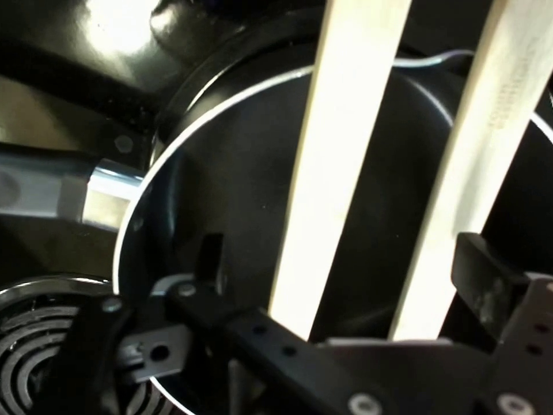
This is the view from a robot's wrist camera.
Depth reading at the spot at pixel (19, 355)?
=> 11.8 inches
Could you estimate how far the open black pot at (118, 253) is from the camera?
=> 6.5 inches
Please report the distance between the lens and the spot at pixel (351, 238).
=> 11.2 inches
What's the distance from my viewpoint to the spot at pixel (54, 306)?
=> 11.3 inches
